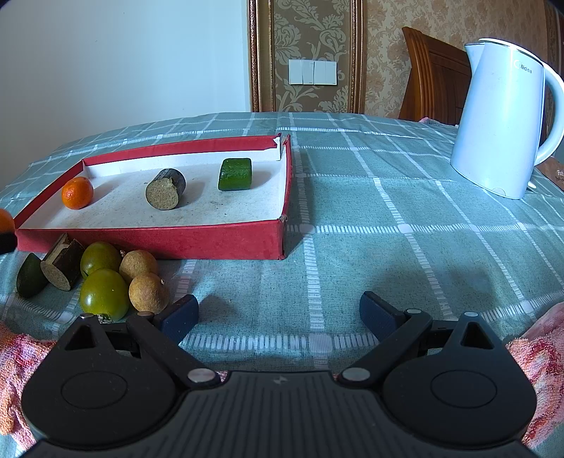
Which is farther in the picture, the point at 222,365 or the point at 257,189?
the point at 257,189

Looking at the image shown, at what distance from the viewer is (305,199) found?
25.8cm

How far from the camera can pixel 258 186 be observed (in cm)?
27.5

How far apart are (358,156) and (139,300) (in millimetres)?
332

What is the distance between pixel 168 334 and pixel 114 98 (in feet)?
3.134

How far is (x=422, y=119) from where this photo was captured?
2.708 feet

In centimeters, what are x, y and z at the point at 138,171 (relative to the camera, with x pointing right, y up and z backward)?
(-19.8, 9.1, -32.6)

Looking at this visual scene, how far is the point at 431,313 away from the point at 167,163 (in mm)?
341

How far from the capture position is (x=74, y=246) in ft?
0.540

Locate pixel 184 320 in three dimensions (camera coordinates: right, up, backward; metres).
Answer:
(-0.045, -0.040, -0.115)

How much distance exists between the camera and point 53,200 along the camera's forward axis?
0.844 ft

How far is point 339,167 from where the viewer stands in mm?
324

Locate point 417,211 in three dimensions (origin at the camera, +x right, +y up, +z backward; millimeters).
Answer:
(142, 25, -244)

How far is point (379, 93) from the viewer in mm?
903

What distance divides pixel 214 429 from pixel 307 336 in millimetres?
107

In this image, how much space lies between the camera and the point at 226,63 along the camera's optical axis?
745 millimetres

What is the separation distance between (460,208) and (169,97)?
2.936 feet

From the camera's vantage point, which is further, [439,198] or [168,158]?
[168,158]

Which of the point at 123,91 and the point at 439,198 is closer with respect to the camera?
the point at 439,198

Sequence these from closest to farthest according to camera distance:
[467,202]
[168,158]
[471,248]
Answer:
[471,248]
[467,202]
[168,158]

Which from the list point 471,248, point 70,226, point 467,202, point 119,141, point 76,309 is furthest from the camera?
point 119,141

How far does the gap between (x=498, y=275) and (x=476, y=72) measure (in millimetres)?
303

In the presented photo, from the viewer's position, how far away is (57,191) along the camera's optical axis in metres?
0.266
